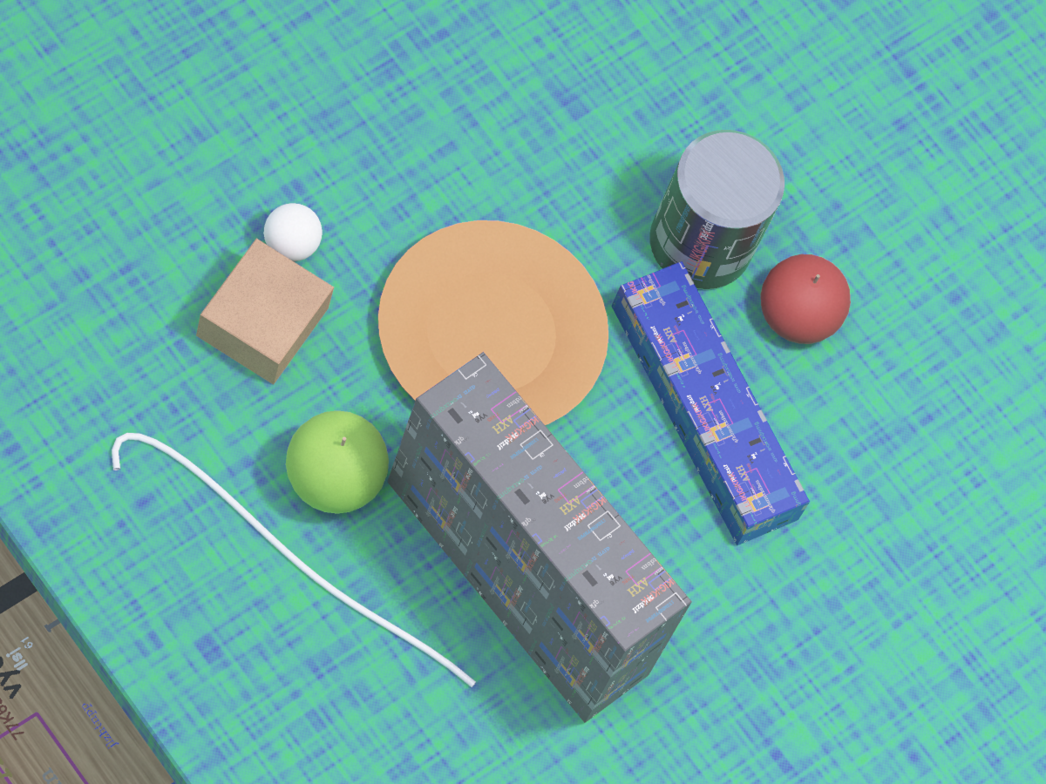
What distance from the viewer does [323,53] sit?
8.923 ft

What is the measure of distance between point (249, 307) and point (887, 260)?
46.3 cm

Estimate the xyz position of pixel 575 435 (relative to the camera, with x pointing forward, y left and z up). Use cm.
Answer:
(263.7, -3.6, -3.0)

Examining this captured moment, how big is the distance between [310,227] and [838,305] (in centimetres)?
36.6

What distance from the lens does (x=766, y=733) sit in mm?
2575

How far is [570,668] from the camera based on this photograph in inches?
99.17

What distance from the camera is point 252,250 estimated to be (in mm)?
2611

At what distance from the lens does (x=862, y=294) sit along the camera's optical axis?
2.713 metres

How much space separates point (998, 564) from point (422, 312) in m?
0.432

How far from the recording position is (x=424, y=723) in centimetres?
254.0

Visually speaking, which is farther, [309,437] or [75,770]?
[75,770]

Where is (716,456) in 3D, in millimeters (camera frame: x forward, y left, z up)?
(2606, -131, -43)

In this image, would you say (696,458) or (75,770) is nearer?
(696,458)

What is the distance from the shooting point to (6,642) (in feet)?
11.141

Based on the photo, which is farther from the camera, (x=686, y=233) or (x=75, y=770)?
(x=75, y=770)

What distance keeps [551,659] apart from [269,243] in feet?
1.148

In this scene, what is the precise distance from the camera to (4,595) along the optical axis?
3.412 m
